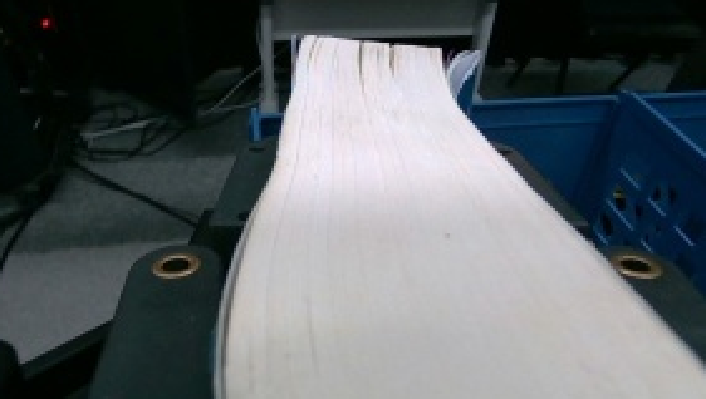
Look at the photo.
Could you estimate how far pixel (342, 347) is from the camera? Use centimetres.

~6.2 cm

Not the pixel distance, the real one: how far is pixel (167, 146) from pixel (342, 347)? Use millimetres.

~1790 mm

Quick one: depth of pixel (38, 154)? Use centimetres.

~141.8 cm

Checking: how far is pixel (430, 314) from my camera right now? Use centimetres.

~6.7 cm

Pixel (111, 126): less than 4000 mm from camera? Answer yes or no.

yes

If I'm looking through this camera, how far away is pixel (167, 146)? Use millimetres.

~1739 mm

